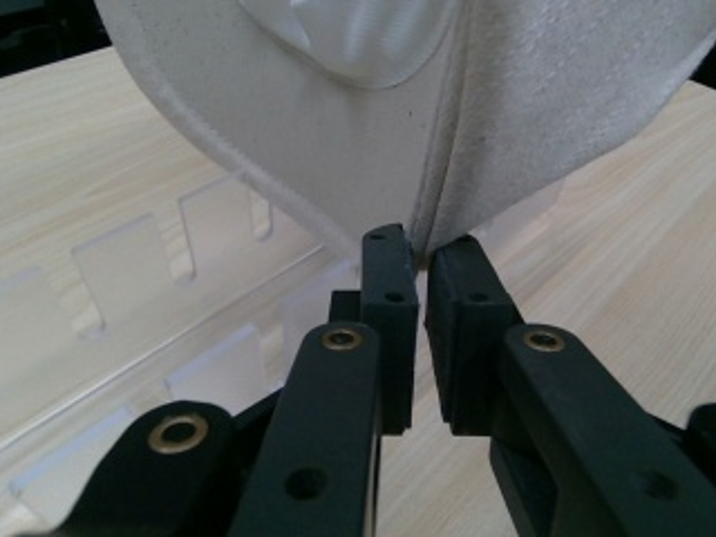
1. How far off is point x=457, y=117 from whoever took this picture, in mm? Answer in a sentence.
The estimated depth of point x=457, y=117 from the camera is 90 millimeters.
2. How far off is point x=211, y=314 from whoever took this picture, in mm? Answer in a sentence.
The estimated depth of point x=211, y=314 from the camera is 224 millimeters.
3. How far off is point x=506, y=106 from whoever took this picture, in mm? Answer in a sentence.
The estimated depth of point x=506, y=106 from the camera is 90 millimeters.
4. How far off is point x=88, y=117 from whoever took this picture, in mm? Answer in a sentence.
The estimated depth of point x=88, y=117 from the camera is 333 millimeters.
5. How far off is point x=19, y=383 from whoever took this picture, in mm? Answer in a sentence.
The estimated depth of point x=19, y=383 from the camera is 177 millimeters.
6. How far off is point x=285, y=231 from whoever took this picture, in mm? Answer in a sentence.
The estimated depth of point x=285, y=231 from the camera is 236 millimeters.
